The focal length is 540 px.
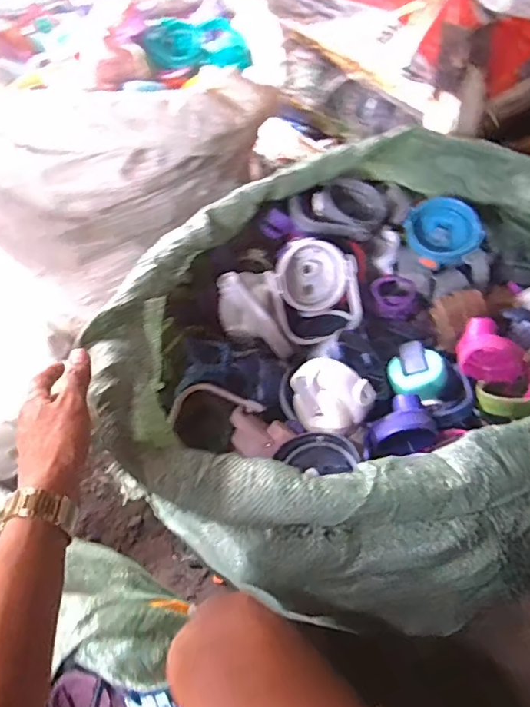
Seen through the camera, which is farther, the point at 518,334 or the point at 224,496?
the point at 518,334

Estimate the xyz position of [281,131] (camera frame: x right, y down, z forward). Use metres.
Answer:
(0.033, -0.482, 1.185)

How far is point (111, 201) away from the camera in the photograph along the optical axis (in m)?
0.77

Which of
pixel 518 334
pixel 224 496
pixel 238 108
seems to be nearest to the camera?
pixel 224 496

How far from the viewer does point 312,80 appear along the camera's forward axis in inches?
43.40

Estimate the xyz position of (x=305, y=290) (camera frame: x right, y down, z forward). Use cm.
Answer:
(5.3, -8.4, 73.6)

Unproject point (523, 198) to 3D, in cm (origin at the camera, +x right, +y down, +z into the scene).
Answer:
(33.0, -19.8, 71.5)

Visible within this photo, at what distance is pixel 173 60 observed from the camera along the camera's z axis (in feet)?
2.85

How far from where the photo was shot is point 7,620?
31.5 centimetres

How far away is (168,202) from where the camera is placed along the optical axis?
2.696 feet

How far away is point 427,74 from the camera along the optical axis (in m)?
0.82

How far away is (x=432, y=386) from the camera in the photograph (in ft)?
2.11

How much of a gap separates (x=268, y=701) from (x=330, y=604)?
0.17m

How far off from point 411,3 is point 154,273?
584 millimetres

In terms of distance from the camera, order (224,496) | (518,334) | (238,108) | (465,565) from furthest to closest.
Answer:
(238,108) → (518,334) → (465,565) → (224,496)

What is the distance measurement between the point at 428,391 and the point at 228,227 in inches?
12.38

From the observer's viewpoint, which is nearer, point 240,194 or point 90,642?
point 90,642

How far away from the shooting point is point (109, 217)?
0.83 meters

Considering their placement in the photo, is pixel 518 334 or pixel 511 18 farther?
pixel 511 18

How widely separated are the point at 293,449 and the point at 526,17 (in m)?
0.69

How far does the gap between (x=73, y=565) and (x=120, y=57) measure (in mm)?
730

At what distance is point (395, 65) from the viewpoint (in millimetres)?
843

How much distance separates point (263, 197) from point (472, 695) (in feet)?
2.61
